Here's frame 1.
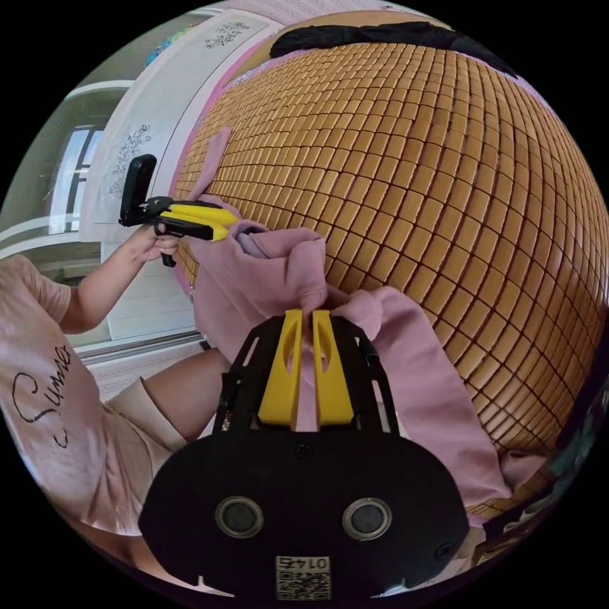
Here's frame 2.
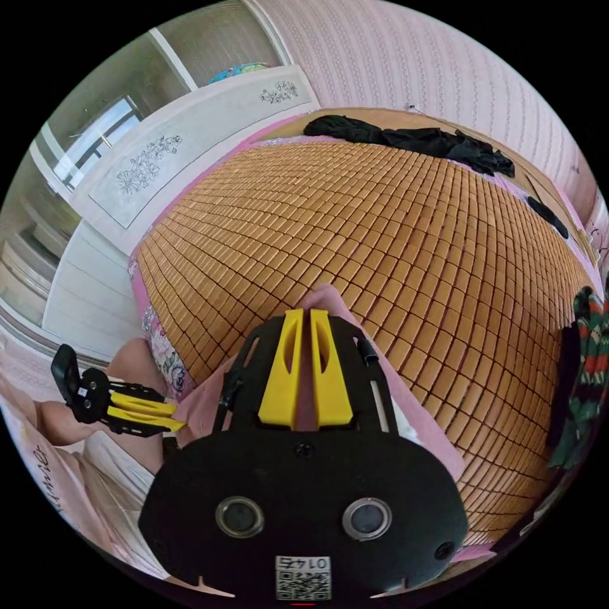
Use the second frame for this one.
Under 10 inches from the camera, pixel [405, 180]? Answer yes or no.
no
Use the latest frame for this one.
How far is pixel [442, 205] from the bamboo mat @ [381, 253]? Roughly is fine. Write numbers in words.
eight inches
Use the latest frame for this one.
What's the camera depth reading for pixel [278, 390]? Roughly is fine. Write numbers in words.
three inches
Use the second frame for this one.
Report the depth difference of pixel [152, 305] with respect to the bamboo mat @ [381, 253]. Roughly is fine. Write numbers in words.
four inches
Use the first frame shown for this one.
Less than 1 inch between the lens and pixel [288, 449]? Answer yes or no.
no
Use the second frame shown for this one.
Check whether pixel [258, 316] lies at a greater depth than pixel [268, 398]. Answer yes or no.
yes
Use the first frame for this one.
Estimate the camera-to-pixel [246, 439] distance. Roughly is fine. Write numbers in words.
two inches
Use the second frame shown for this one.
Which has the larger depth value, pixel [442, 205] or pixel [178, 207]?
pixel [178, 207]
